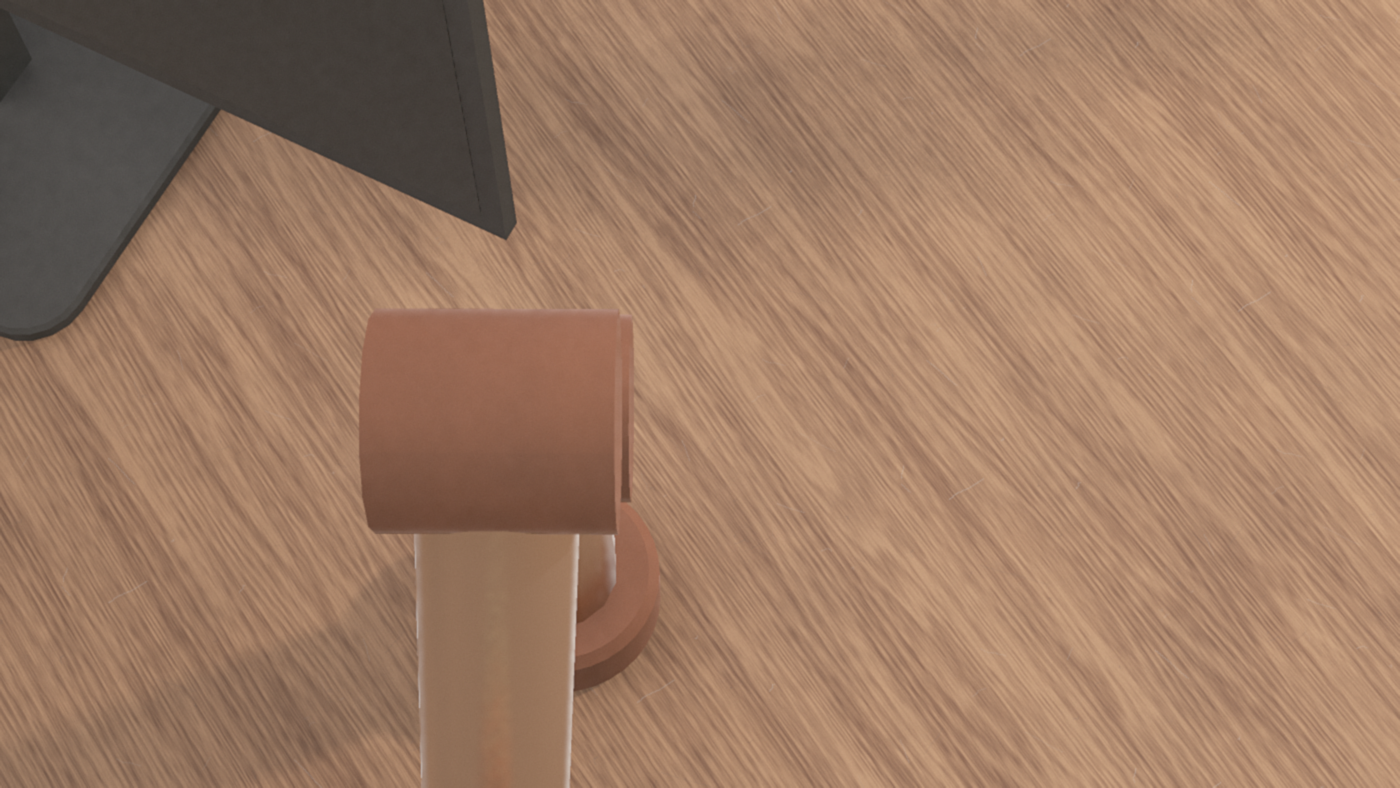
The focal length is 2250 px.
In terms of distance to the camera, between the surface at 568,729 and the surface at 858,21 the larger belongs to the surface at 858,21.
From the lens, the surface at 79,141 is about 96.1 centimetres away.
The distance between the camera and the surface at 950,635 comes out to 88.4 centimetres.
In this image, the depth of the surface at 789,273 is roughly 94.8 centimetres.
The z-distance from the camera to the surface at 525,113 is 97.9 centimetres.
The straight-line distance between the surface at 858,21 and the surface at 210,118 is 28.6 centimetres.
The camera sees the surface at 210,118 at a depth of 97.1 centimetres.
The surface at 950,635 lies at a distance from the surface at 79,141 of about 42.3 centimetres.
